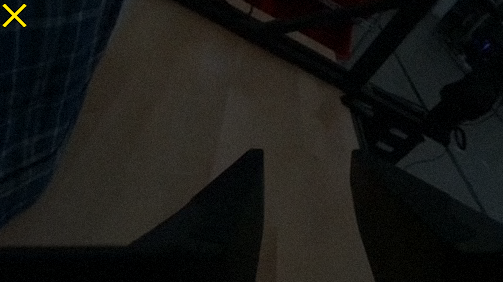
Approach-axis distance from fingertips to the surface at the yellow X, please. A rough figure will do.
96mm
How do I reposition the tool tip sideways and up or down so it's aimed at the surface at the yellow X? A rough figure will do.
Left: 142mm; up: 31mm
